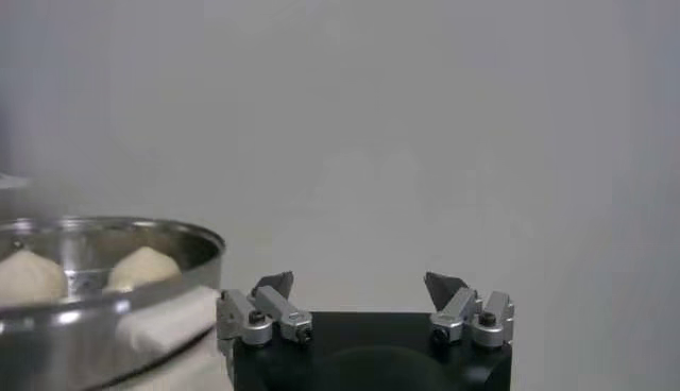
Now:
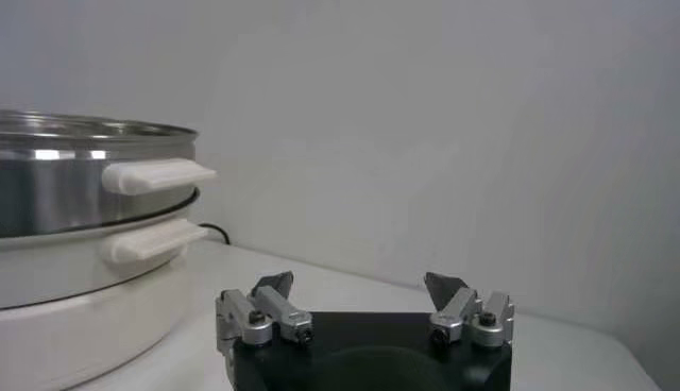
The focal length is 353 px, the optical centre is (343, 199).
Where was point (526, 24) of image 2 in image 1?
[580, 116]
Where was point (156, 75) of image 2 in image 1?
[195, 158]
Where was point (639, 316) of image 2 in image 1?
out of view
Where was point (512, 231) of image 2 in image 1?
[576, 343]
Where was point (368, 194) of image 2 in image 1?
[406, 290]
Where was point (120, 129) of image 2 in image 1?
[153, 228]
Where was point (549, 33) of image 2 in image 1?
[609, 125]
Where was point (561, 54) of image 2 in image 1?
[625, 148]
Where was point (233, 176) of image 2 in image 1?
[265, 261]
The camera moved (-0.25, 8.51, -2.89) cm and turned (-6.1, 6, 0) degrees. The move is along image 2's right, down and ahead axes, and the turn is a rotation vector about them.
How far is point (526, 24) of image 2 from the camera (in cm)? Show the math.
In image 1: (580, 116)
Lens distortion: small
With the camera's turn undone = (580, 116) rotated by (6.1, -6, 0) degrees = (536, 82)
Disparity in y = 82 - 24 = 58 px
Pixels from centre = 82 - 199 = -117 px
Depth = (focal length * move down - pixels from centre * move ahead) / disparity = (353 * 8.51 - (-117) * (-2.89)) / 58 = (3004.03 - 338.13) / 58 = 2665.9 / 58 = 46.0 cm
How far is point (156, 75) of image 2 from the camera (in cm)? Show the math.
In image 1: (195, 158)
Lens distortion: small
With the camera's turn undone = (195, 158) rotated by (6.1, -6, 0) degrees = (146, 116)
Disparity in y = 116 - 75 = 41 px
Pixels from centre = 116 - 199 = -83 px
Depth = (focal length * move down - pixels from centre * move ahead) / disparity = (353 * 8.51 - (-83) * (-2.89)) / 41 = (3004.03 - 239.87) / 41 = 2764.16 / 41 = 67.4 cm
